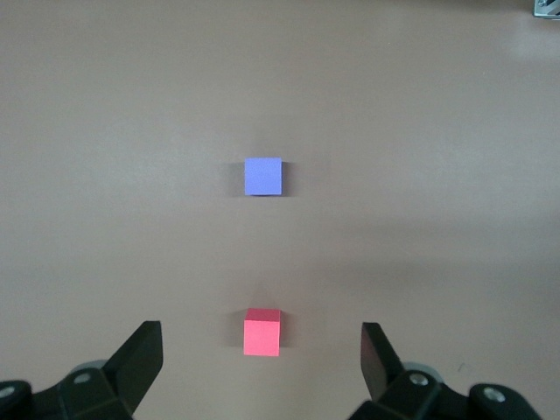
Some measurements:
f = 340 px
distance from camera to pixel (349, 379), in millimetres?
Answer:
It's roughly 641 millimetres from the lens.
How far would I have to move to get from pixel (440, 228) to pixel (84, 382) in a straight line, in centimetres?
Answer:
It's about 62.9 centimetres.
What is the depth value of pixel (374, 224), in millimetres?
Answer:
Depth: 624 millimetres.
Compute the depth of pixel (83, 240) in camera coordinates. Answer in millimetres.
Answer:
Approximately 625 millimetres.
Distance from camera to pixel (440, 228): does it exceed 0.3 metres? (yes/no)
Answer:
yes
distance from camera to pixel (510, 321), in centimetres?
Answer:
Roughly 63.5 centimetres from the viewpoint.
